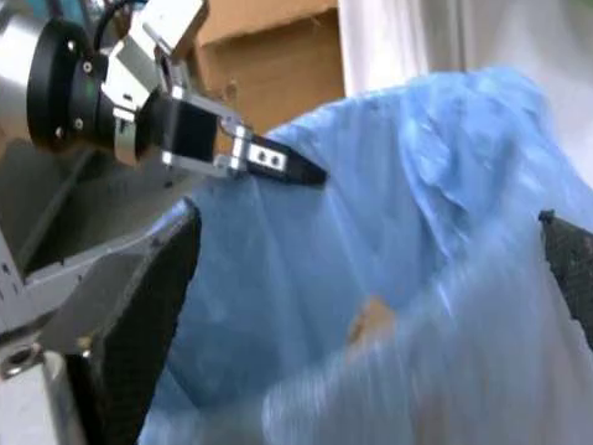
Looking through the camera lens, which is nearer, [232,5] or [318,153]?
[318,153]

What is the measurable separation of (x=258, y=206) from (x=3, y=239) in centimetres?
86.1

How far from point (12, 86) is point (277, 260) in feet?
0.660

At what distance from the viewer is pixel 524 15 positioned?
16.10 inches

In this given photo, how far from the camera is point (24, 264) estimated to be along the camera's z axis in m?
0.956

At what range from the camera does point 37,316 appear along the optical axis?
95.5 cm

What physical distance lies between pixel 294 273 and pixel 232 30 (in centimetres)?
62.7

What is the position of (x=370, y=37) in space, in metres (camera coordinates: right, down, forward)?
(0.150, -0.275, 0.782)

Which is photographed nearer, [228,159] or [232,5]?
[228,159]

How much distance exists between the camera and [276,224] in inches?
12.18

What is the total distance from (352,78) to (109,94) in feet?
1.944

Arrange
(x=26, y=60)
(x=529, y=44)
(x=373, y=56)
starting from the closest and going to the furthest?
(x=26, y=60) → (x=529, y=44) → (x=373, y=56)

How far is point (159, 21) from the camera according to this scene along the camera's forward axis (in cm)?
27.0

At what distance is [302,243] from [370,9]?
0.575m

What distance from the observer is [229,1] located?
0.826m

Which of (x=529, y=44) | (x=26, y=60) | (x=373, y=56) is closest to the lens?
(x=26, y=60)

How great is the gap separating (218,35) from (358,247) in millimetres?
630

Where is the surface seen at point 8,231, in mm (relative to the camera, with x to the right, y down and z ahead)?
(-638, 14, 931)

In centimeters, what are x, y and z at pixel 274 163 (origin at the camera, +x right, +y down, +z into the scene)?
(-1.6, -3.3, 29.9)

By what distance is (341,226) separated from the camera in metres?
0.314

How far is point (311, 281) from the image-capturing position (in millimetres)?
315

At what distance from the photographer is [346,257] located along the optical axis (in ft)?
1.037
